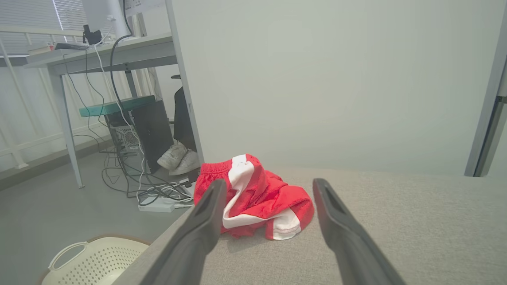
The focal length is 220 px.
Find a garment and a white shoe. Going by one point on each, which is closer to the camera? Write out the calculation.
Garment: at (268, 203), depth ~ 30.1 cm
White shoe: at (169, 160), depth ~ 132.5 cm
Depths: 30.1 < 132.5
Answer: garment
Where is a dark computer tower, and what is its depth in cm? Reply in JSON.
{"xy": [146, 116], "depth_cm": 131.3}
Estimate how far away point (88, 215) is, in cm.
116.6
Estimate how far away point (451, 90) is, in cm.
62.3
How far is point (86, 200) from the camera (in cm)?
131.7
